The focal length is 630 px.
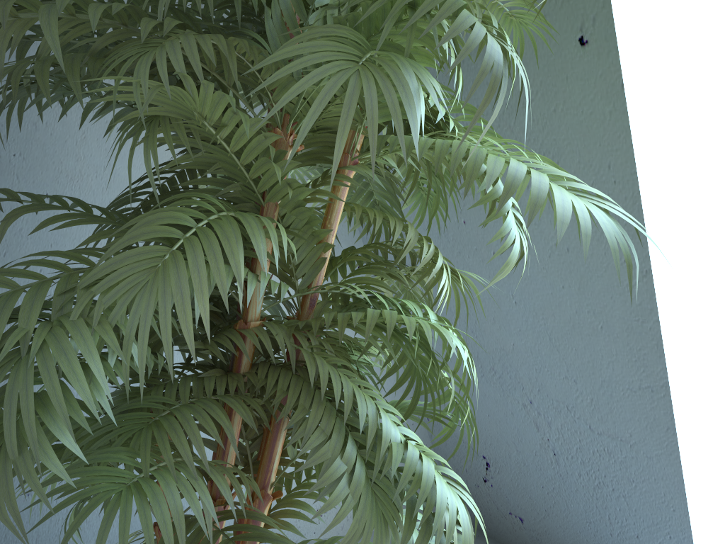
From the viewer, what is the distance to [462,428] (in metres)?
1.05

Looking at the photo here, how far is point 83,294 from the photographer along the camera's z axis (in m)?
0.61

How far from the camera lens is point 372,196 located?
3.82 ft

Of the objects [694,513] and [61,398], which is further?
[694,513]

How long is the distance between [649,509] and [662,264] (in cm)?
85

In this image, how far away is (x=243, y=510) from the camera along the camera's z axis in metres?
0.70

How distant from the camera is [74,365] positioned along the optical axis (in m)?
0.54

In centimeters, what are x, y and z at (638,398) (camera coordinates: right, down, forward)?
(76, 35, 173)

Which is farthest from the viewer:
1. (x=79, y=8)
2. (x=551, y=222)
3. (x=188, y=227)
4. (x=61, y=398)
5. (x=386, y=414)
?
(x=551, y=222)

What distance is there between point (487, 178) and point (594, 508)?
1.87 metres

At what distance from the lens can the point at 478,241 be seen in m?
1.90

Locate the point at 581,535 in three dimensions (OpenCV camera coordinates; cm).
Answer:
(78, 94, 225)

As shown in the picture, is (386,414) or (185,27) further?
(386,414)

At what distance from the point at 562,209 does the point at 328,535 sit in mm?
2186

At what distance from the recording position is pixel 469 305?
208 centimetres

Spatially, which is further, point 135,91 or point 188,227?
point 188,227

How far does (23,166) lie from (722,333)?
1979 mm

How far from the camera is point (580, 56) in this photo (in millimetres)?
1375

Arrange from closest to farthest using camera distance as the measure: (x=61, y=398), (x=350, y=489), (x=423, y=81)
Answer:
(x=61, y=398), (x=423, y=81), (x=350, y=489)

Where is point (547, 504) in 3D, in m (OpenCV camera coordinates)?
(0.68, 0.86, 2.31)

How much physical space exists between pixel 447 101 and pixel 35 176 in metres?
1.15

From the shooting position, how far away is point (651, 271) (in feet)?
4.94

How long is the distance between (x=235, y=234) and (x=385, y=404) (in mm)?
296
